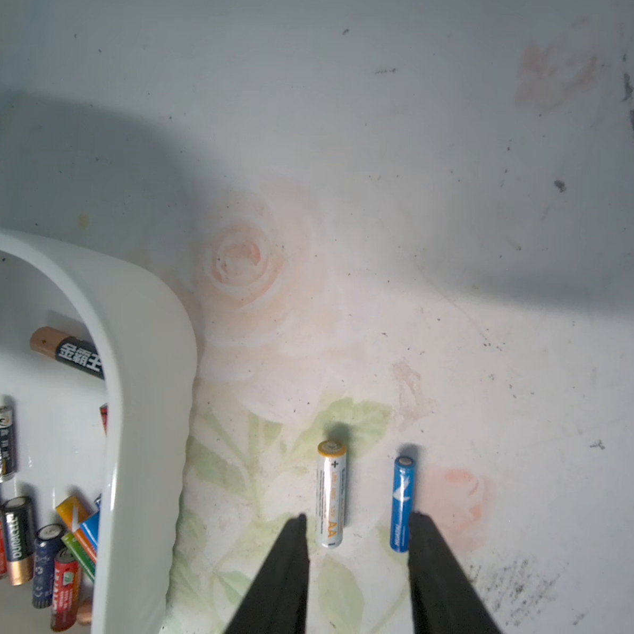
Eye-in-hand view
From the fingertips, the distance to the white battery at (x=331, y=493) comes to 84 mm.
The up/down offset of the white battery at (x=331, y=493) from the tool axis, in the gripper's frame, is 59 mm down.
